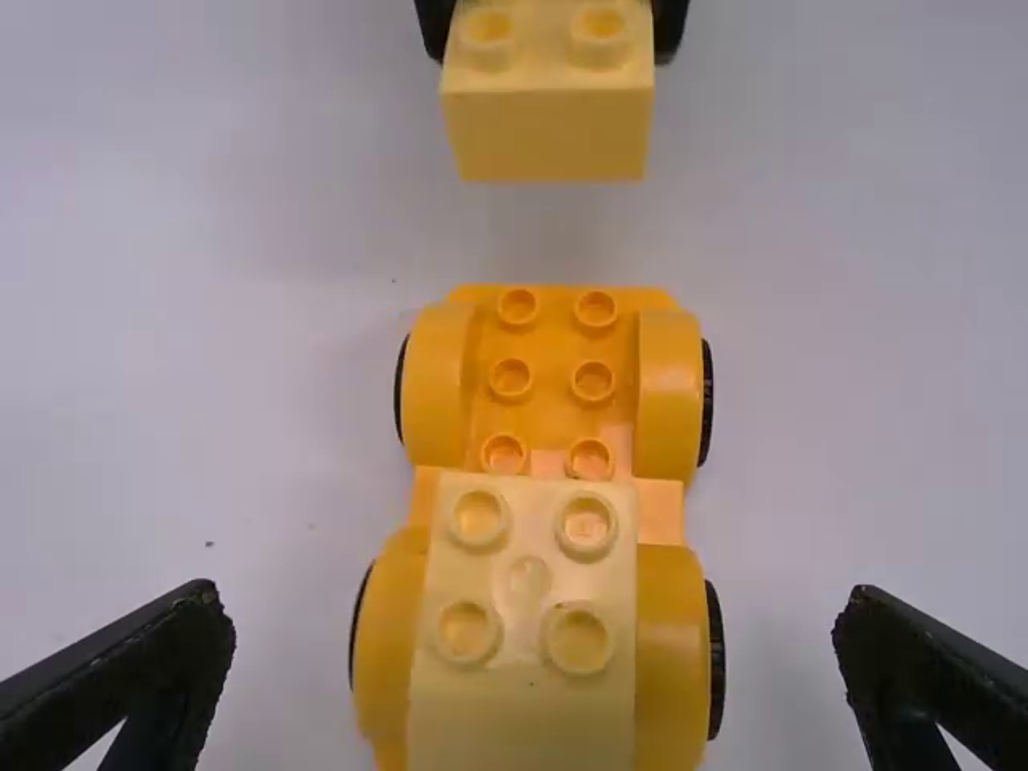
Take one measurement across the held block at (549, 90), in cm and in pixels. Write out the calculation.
Real span ~ 3.1 cm
Edges: (439, 90), (654, 90)
Span in the image = 654 - 439 = 215 px
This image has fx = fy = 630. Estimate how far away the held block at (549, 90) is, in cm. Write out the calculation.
Depth = focal length * real span / span in the image = 630 * 3.1 / 215 = 9.1 cm
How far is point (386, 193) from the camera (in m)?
0.174
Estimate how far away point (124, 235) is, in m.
0.176
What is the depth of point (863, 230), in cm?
15.8
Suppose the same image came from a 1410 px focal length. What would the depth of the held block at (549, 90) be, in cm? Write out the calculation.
Depth = focal length * real span / span in the image = 1410 * 3.1 / 215 = 20.3 cm
